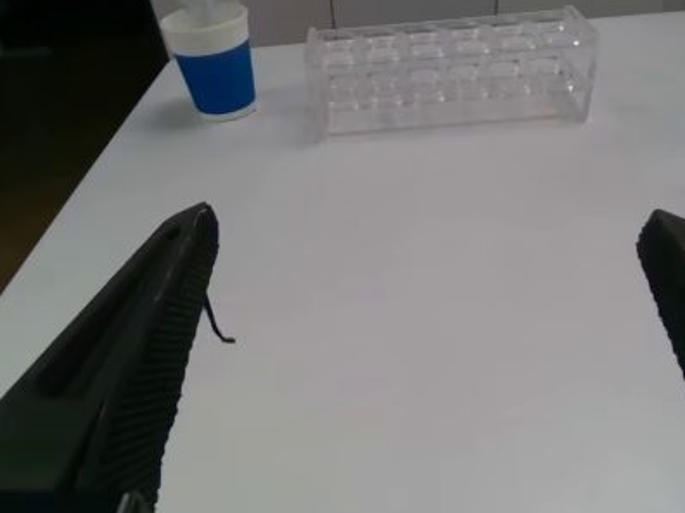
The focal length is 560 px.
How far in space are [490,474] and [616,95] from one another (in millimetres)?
390

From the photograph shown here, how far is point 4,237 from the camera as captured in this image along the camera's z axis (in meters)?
1.832

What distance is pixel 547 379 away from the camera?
280 millimetres

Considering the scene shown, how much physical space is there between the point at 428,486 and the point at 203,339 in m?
0.155

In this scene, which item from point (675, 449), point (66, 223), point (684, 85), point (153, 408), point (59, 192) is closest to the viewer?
point (153, 408)

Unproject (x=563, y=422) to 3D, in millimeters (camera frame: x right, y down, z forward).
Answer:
(106, 79, 262)

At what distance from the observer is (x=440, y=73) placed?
0.451 meters

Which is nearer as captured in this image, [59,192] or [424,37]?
[424,37]

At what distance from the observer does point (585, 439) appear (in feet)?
0.833

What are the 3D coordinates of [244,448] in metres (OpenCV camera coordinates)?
(-0.047, 0.093, 0.276)

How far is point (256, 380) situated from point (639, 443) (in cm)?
19.1

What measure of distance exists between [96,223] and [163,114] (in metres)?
0.177

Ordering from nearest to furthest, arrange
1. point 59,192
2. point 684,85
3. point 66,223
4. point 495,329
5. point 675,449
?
1. point 675,449
2. point 495,329
3. point 66,223
4. point 684,85
5. point 59,192

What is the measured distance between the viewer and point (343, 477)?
0.258 metres

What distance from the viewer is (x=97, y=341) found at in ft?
0.274

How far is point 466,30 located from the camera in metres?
0.478

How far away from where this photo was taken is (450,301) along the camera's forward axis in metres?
0.329

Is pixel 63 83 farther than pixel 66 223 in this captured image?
Yes

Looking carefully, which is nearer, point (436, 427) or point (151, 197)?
point (436, 427)

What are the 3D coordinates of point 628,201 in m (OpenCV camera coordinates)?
(0.200, -0.039, 0.376)

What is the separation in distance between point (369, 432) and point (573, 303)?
0.460 feet

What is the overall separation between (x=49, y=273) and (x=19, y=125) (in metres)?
2.438

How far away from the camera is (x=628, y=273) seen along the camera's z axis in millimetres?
325
